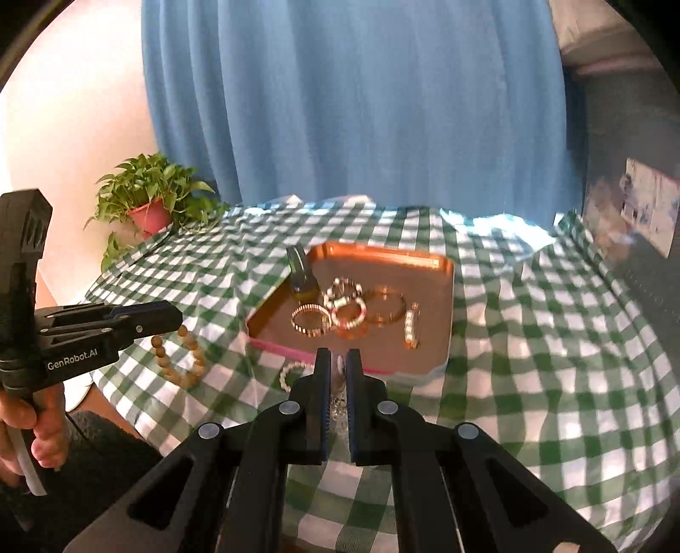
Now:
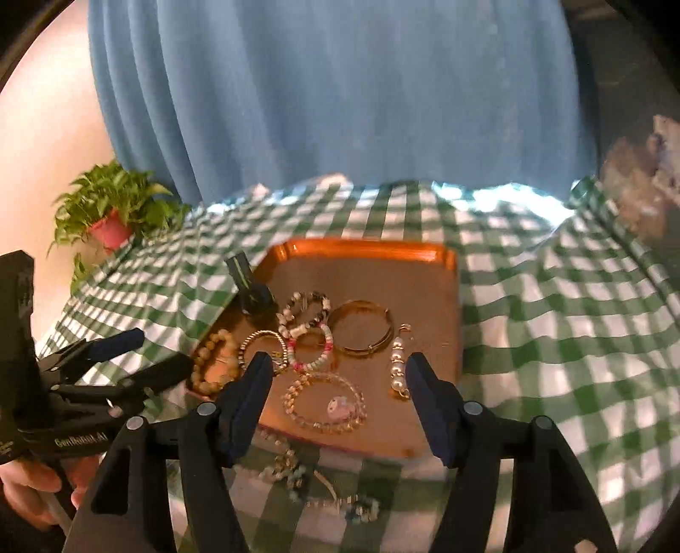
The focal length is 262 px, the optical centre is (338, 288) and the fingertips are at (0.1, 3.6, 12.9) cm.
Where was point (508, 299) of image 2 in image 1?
[488, 295]
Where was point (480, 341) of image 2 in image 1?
[465, 318]
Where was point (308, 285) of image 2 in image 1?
[344, 275]
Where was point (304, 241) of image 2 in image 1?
[339, 245]
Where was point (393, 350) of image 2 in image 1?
[406, 319]
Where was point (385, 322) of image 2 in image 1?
[400, 302]
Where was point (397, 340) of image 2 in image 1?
[409, 313]
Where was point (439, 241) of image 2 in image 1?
[442, 254]
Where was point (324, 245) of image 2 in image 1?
[354, 249]
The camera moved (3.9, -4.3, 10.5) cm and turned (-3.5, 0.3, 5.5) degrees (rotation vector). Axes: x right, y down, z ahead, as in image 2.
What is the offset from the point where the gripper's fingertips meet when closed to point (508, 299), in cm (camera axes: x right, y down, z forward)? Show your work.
Match in image 1: (488, 295)
Lens distortion: too large to triangulate
Estimated depth ~ 22.0 cm
Right of the camera ~ 16.9 cm
Down from the camera ~ 1.0 cm
Offset = (right, down, depth) - fingertips = (16.9, 1.0, 22.0) - (0.1, 3.6, 12.9) = (16.8, -2.6, 9.1) cm
Between the fingers? no
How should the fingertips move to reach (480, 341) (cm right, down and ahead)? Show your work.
Match in image 1: (465, 318)
Lens distortion: too large to triangulate
Estimated depth ~ 20.2 cm
Right of the camera ~ 12.4 cm
Down from the camera ~ 4.7 cm
Offset = (right, down, depth) - fingertips = (12.4, 4.7, 20.2) - (0.1, 3.6, 12.9) = (12.3, 1.1, 7.3) cm
Between the fingers? no
